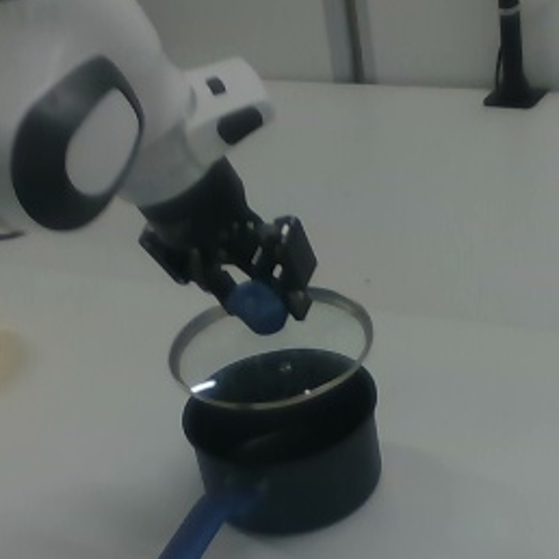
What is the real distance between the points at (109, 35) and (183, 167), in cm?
11.2
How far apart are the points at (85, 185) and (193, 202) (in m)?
0.139
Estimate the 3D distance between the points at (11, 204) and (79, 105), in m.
0.072
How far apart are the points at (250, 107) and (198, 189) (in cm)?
6.9
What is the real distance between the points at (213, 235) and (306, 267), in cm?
8.6
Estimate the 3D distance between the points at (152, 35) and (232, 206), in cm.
14.5
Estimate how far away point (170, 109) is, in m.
0.873
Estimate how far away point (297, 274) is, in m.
0.983
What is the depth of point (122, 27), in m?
0.825
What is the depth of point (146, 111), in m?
0.860
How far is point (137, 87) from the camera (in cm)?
84.6
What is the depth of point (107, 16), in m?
0.814
